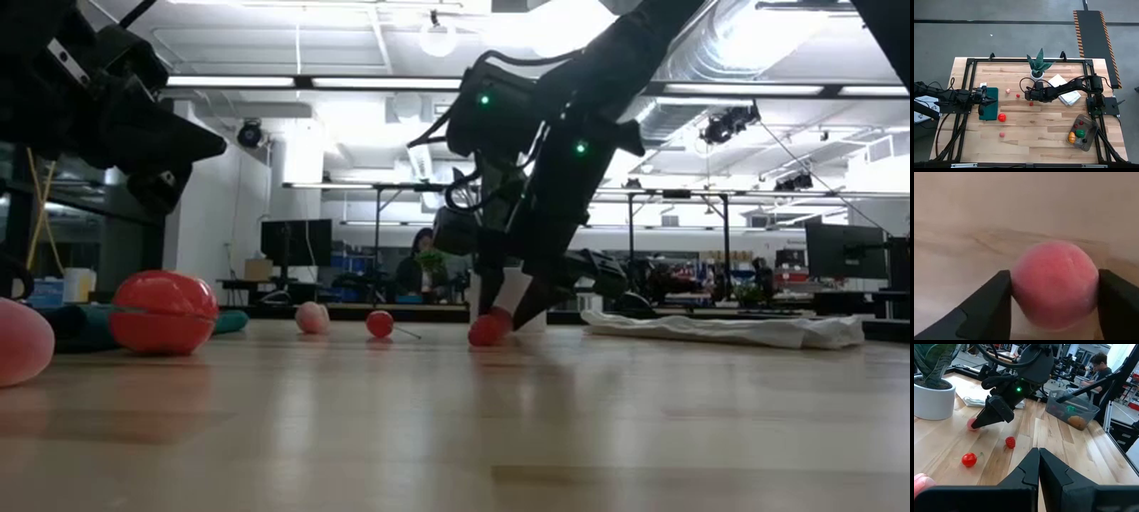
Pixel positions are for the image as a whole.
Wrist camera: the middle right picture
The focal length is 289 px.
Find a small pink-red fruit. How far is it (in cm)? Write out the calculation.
Location: (1055, 284)
Edges: (1033, 246), (1078, 321)
Size in the image = √((1078 - 1033)² + (321 - 246)²) = 87 px
Physical size ≈ 3.0 cm
Depth = focal length × physical size / size in the image = 289 × 3.0 / 87 = 10.0 cm
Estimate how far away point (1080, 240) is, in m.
0.13
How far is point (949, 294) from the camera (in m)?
0.13
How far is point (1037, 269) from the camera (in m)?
0.10
